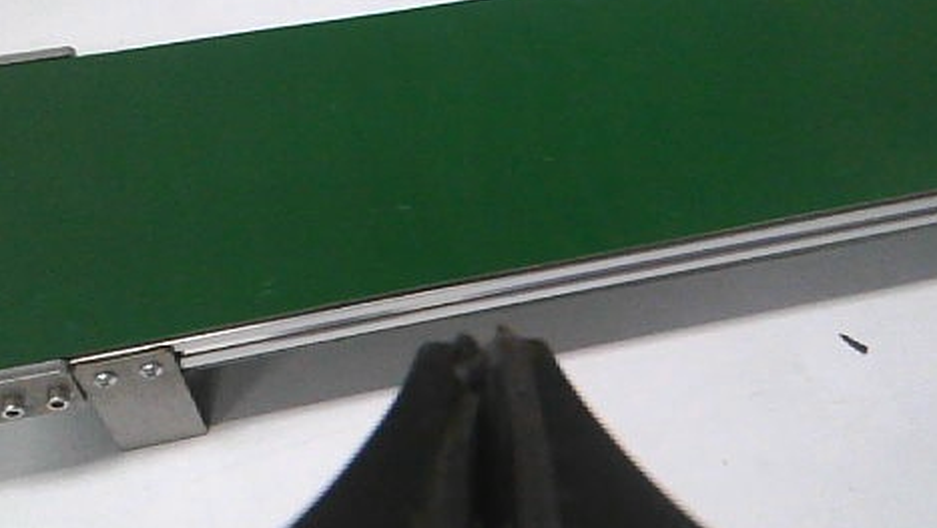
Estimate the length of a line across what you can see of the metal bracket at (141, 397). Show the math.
Physical span ≈ 3.3 cm
Endpoints: (94, 407), (188, 388)
Span in pixels = sqrt((188 - 94)^2 + (407 - 388)^2) = 96 px
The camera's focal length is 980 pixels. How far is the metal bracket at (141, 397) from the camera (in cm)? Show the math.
Distance from the camera = focal length * physical span / span in pixels = 980 * 3.3 / 96 = 33.7 cm
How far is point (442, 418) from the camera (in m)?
0.098
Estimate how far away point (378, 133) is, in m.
0.403
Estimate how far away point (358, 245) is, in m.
0.369
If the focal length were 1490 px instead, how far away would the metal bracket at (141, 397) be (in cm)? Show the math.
Distance from the camera = focal length * physical span / span in pixels = 1490 * 3.3 / 96 = 51.2 cm
